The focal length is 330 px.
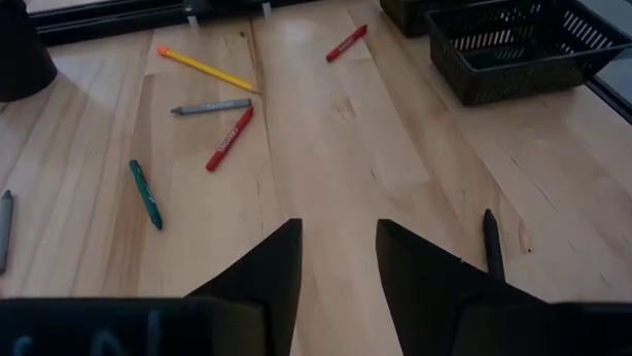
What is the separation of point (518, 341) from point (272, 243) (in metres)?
0.06

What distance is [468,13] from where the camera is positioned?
0.36 meters

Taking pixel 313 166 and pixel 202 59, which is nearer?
pixel 313 166

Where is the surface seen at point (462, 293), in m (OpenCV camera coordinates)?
(0.027, 0.021, 0.061)

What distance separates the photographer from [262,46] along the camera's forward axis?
0.43m

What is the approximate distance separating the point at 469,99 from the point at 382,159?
0.11 metres

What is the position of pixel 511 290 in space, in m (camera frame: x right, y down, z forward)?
(0.037, 0.021, 0.062)

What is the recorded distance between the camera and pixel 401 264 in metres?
0.08

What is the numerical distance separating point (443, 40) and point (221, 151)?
0.24 m

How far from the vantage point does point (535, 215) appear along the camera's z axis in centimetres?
25.9

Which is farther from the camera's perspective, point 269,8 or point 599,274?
point 269,8

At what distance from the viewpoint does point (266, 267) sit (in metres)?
0.07

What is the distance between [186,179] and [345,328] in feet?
0.62

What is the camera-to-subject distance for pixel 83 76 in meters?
0.42

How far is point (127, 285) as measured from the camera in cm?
24.7

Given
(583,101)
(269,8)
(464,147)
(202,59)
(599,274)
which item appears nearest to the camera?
(599,274)

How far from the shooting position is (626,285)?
8.77 inches

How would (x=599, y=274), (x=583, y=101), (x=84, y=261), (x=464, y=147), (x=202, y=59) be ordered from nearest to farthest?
(x=599, y=274) → (x=84, y=261) → (x=464, y=147) → (x=583, y=101) → (x=202, y=59)

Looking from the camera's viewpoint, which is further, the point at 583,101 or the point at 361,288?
the point at 583,101

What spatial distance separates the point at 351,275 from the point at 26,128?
391 millimetres

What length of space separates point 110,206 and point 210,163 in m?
0.09

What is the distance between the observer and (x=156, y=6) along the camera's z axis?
499 mm

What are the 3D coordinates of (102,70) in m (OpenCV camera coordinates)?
(-0.276, -0.139, 0.427)
